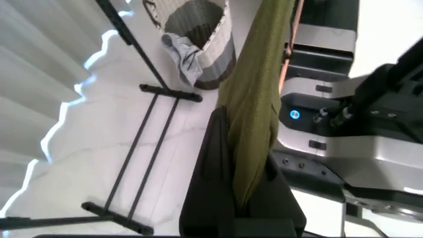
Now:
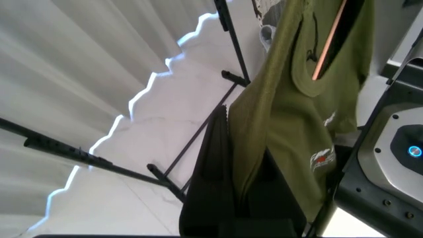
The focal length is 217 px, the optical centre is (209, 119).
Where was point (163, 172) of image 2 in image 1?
[103, 206]
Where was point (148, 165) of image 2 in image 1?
[83, 205]
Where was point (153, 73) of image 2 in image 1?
[63, 103]
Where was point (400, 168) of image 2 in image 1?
[286, 130]
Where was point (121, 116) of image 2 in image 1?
[35, 161]
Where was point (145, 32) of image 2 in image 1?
[39, 60]
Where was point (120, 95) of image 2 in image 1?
[27, 138]
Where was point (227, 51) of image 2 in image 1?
[140, 65]
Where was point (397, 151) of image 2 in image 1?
[283, 117]
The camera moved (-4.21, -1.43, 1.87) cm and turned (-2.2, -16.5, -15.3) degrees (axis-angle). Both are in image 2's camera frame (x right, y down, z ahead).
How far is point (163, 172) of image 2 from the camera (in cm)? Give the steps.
Match in image 1: (103, 206)
Lens distortion: small
Corrected for the turn = (103, 206) rotated by (2.2, 16.5, 15.3) degrees = (157, 169)
Shift in x = 157 - 163 = -6 px, too small to triangulate
Depth ≈ 120.4 cm
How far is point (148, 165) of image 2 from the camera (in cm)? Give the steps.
Match in image 1: (83, 205)
Lens distortion: small
Corrected for the turn = (83, 205) rotated by (2.2, 16.5, 15.3) degrees = (143, 162)
Shift in x = 143 - 148 = -5 px, too small to triangulate
Depth ≈ 121.8 cm
